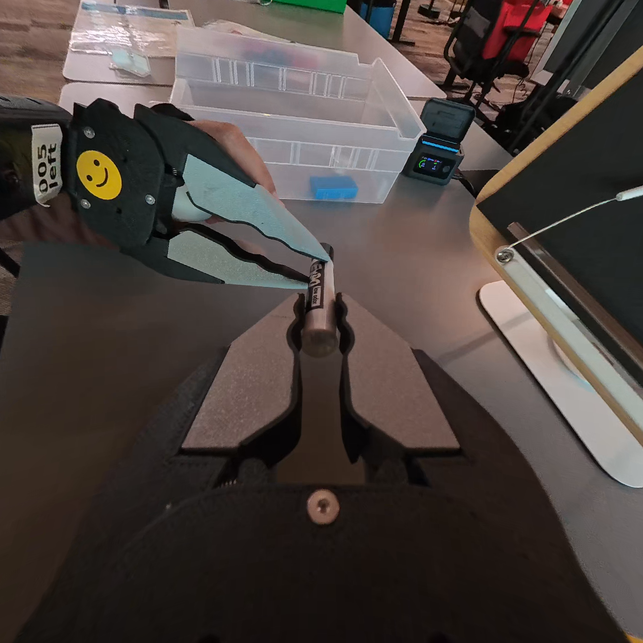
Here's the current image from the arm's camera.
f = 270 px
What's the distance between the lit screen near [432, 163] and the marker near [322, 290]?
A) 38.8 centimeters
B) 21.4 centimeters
A

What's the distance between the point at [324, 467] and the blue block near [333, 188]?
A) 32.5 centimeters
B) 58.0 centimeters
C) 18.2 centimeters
A

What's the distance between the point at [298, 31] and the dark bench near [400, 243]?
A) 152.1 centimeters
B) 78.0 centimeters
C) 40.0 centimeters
B

